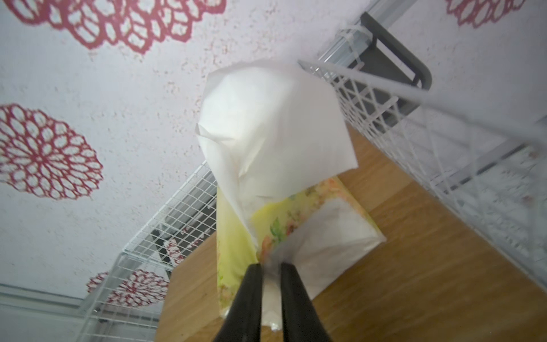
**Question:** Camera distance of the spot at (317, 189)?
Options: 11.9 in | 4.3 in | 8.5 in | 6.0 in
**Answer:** 4.3 in

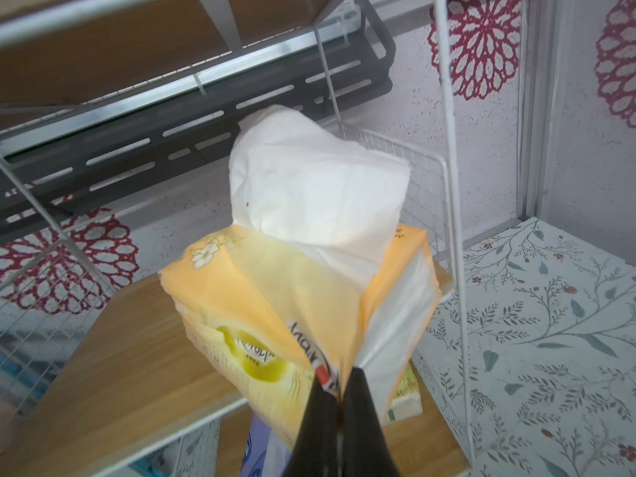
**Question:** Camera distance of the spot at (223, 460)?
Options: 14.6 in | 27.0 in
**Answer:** 14.6 in

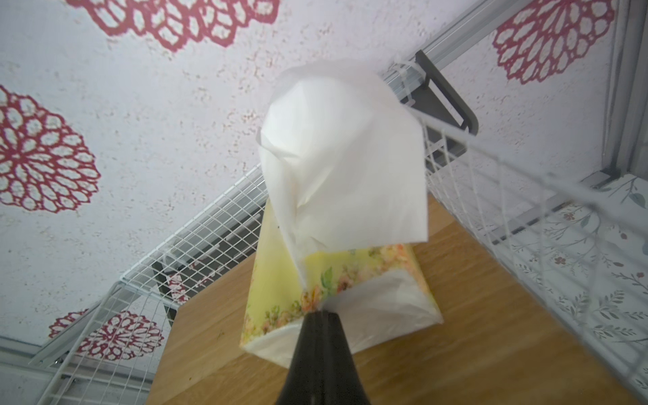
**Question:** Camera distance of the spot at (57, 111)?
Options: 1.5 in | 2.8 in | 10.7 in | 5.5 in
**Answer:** 10.7 in

